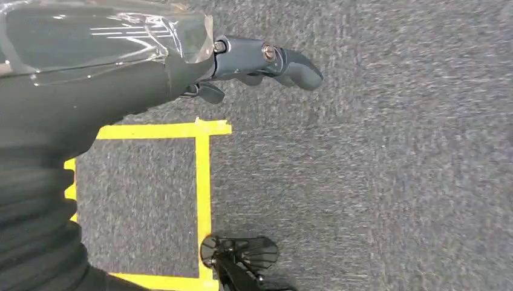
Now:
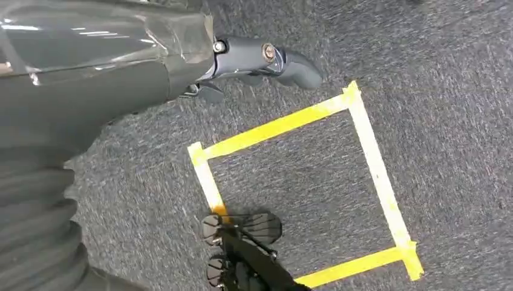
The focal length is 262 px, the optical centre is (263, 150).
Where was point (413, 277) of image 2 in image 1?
out of view
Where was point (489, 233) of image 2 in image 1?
out of view
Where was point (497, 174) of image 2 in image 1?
out of view
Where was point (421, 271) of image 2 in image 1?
out of view
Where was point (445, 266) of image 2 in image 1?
out of view
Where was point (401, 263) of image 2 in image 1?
out of view
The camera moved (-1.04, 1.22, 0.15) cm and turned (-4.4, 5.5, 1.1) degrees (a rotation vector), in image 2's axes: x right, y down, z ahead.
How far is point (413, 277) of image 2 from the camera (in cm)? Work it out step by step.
Match in image 1: out of view, so can't triangulate
Depth: about 41.5 cm
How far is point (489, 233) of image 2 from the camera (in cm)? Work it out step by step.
Match in image 1: out of view, so can't triangulate
Depth: about 40.7 cm
